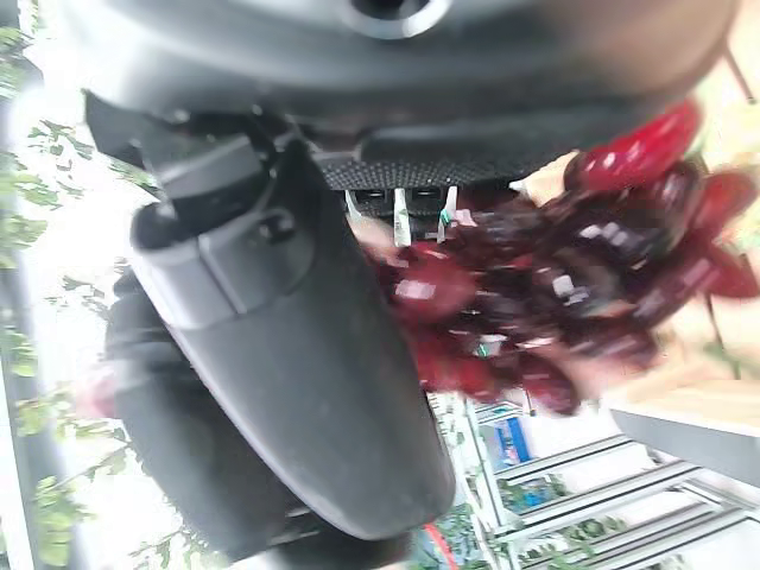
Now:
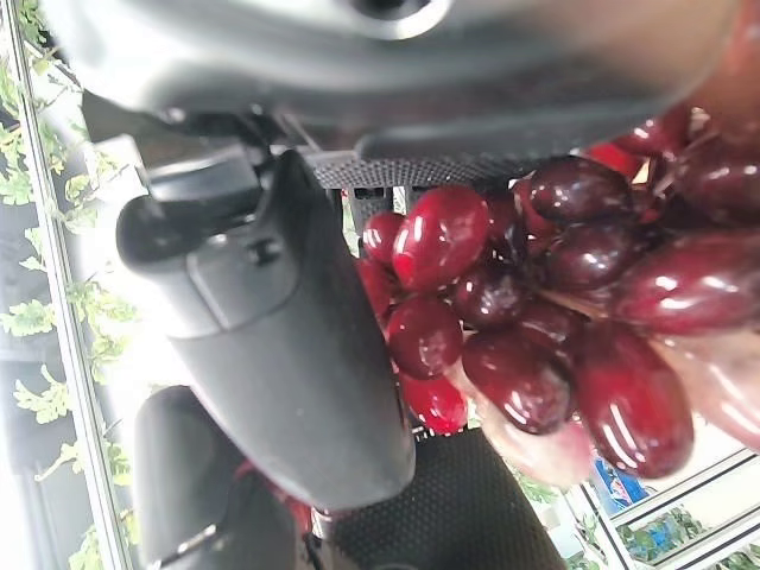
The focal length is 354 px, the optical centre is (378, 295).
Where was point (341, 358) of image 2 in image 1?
moved
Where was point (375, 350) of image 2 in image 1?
on the gripper
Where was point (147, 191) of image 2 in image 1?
on the gripper
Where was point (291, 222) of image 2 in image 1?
on the gripper
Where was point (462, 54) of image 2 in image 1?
on the gripper
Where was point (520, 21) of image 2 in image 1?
on the gripper
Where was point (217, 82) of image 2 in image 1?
on the gripper
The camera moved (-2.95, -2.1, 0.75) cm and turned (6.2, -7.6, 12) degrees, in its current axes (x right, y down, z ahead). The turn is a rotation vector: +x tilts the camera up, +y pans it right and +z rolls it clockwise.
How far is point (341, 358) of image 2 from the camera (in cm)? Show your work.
Same point in image 1: it moved, so can't triangulate
Depth by eye ≈ 6.5 cm
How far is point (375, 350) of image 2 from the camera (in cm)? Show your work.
Same point in image 1: it moves with the camera, so can't triangulate
Depth by eye ≈ 7.5 cm
